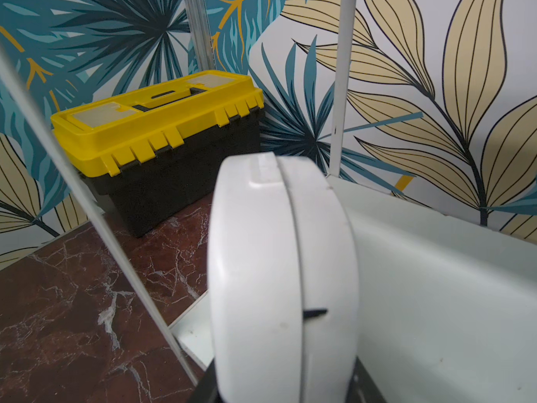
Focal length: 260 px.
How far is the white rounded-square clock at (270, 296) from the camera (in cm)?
6.4
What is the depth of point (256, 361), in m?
0.06
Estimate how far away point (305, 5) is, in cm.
47.4
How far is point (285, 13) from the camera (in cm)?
50.2
